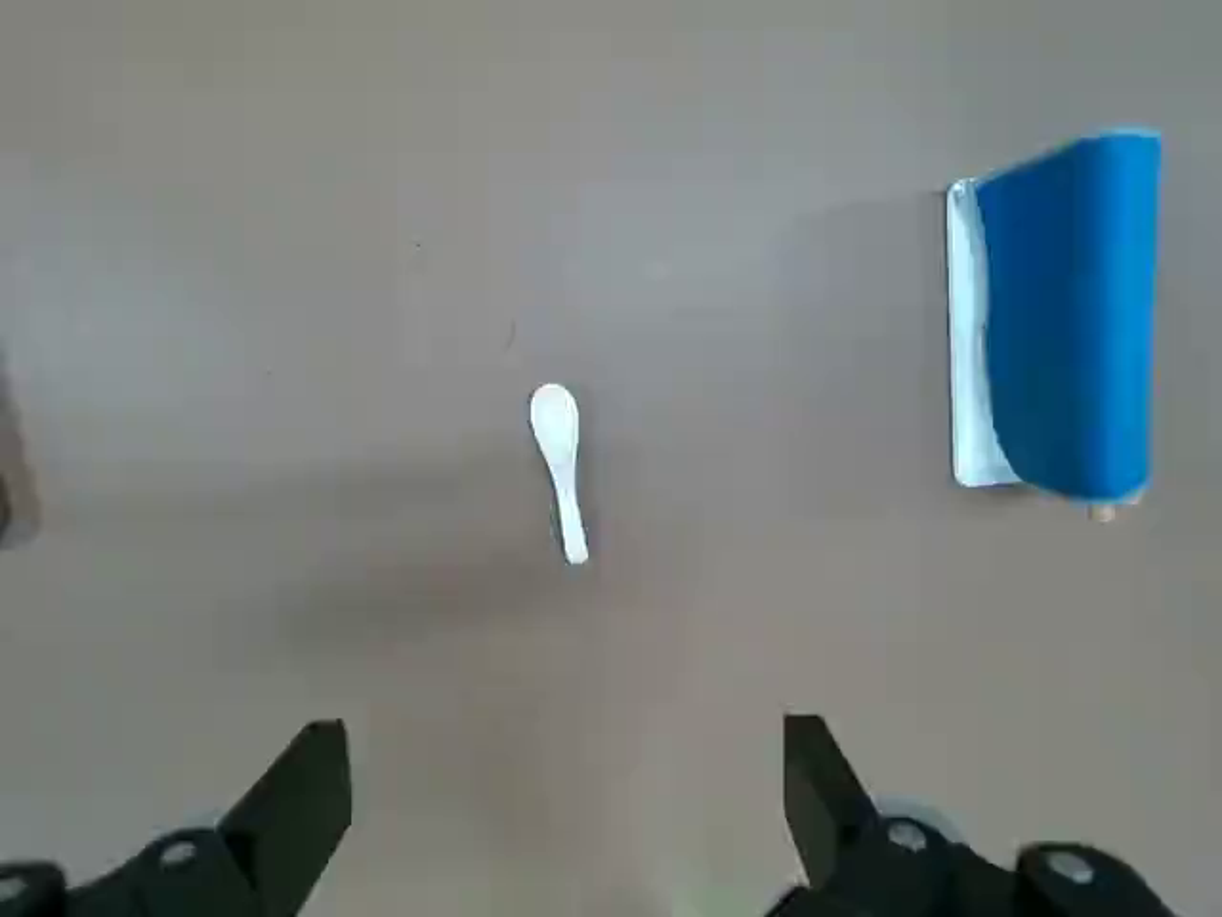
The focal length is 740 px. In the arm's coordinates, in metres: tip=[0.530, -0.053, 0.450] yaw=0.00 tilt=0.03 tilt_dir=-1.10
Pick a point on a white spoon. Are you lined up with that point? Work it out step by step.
White spoon: pixel (554, 409)
Going straight down, the gripper lands at: (596, 449)
Gap right in the picture ≈ -0.031 m
Gap up in the picture ≈ 0.033 m
Picture right, in the arm's axes = (cos(yaw), sin(yaw)) = (cos(0.00), sin(0.00)) = (1.000, 0.000)
Picture up, in the arm's axes = (-sin(yaw), cos(yaw)) = (0.000, 1.000)
Move = gap right · picture right + gap up · picture up = -0.031 · (1.000, 0.000) + 0.033 · (0.000, 1.000) = (-0.031, 0.033) m
New position = tip + move = (0.530, -0.053) + (-0.031, 0.033) = (0.499, -0.020) m
Length of the move = √((-0.031)² + 0.033²) = 0.045 m
Lined up (within 0.02 m)? 0.045 ≥ 0.02, so no
